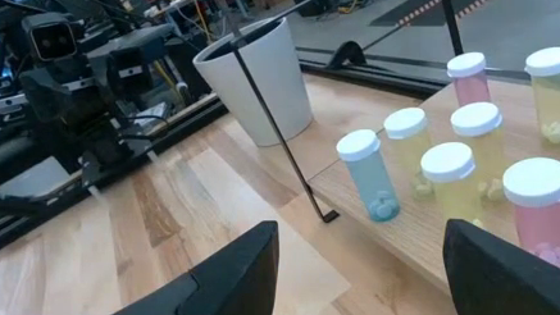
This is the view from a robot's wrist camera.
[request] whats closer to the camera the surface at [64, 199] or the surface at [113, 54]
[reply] That would be the surface at [113, 54].
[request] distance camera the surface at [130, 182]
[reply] Roughly 69.6 centimeters from the viewpoint.
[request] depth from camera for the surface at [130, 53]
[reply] I'd say 58.5 centimeters.
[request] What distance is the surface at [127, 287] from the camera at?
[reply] The depth is 44.4 centimeters.
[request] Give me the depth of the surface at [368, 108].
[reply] It's 54.9 centimeters away.
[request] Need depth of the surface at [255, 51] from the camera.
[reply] I'd estimate 50.9 centimeters.
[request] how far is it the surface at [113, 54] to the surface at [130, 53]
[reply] 2.1 centimeters or so.
